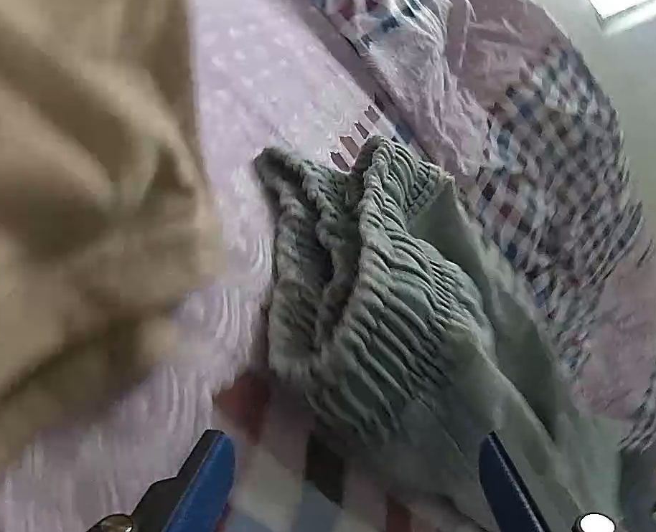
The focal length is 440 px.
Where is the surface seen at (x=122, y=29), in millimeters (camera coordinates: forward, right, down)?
(102, -58, -68)

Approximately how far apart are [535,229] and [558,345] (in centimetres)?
24.1

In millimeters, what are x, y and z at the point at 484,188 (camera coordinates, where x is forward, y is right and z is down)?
(630, 233, -120)

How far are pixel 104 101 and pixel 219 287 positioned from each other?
0.08m

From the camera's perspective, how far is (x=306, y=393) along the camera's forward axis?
0.16 m

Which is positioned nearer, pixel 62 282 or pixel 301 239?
pixel 62 282

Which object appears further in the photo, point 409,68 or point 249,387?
point 409,68

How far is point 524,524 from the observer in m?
0.07

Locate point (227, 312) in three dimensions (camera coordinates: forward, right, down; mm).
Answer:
(156, -36, 16)

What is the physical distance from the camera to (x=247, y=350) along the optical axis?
0.515ft

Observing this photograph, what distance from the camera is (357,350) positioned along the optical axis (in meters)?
0.15

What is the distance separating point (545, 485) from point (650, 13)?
1.46 meters

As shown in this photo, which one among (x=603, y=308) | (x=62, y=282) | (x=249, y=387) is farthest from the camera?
(x=603, y=308)

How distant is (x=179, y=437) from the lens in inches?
4.72

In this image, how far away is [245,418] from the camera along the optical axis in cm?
14.4

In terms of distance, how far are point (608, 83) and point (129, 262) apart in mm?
1415

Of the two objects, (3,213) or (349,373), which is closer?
(3,213)

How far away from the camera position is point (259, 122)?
0.27m

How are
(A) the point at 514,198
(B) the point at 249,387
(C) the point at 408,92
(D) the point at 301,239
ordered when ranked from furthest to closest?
(A) the point at 514,198, (C) the point at 408,92, (D) the point at 301,239, (B) the point at 249,387

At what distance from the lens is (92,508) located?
0.09m

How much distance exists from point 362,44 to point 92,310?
0.48 meters

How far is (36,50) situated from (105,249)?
53mm

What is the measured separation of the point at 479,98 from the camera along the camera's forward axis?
26.85 inches
